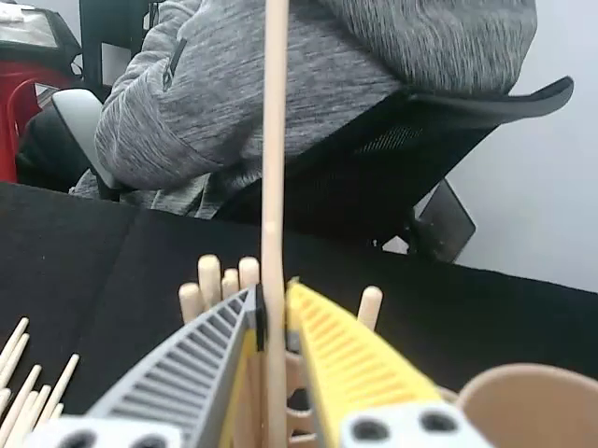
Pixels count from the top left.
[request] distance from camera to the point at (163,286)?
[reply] 0.347 m
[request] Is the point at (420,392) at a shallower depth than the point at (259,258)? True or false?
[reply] True
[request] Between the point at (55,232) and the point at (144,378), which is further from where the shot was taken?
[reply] The point at (55,232)
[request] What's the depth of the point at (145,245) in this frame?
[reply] 0.377 m
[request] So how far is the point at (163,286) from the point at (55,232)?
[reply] 0.106 m
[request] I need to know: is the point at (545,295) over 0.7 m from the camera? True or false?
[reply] False
